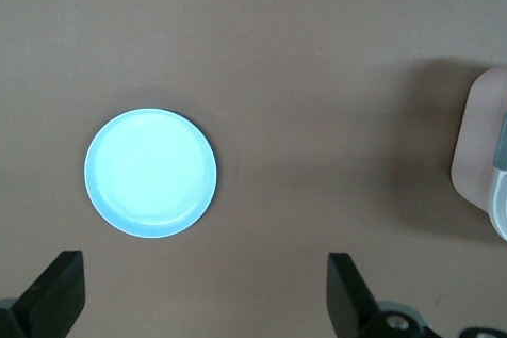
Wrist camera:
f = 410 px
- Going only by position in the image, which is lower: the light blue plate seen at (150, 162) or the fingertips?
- the fingertips
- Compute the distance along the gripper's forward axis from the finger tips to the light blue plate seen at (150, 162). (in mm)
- 428 mm
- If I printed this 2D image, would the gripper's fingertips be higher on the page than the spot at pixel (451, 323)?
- yes
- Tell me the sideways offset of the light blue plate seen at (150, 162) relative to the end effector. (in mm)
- left by 106 mm
